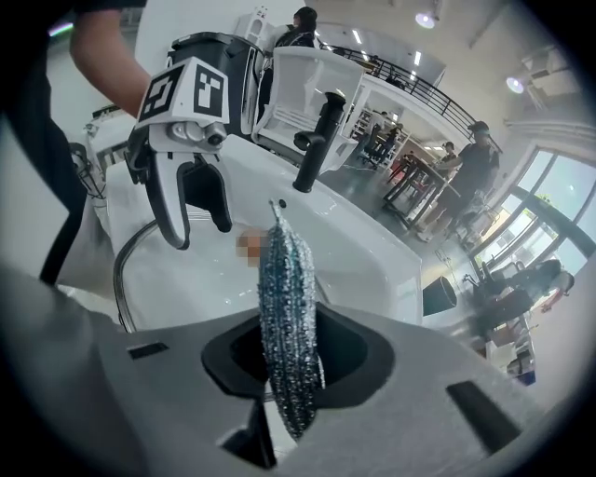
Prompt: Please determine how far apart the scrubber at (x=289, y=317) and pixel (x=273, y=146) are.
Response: Somewhere around 85.0 cm.

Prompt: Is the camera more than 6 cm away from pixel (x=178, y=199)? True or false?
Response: True

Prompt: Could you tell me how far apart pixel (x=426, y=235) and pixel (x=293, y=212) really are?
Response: Roughly 233.2 cm in a straight line.

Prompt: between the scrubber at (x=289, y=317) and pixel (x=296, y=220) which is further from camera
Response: I think pixel (x=296, y=220).

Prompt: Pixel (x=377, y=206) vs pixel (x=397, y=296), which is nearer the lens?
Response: That's pixel (x=397, y=296).

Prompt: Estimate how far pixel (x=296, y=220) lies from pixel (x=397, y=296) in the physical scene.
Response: Roughly 24.2 cm.

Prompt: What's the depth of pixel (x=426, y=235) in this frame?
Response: The camera is 166.4 cm from pixel (x=426, y=235).

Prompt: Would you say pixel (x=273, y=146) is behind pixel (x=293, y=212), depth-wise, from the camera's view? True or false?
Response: True

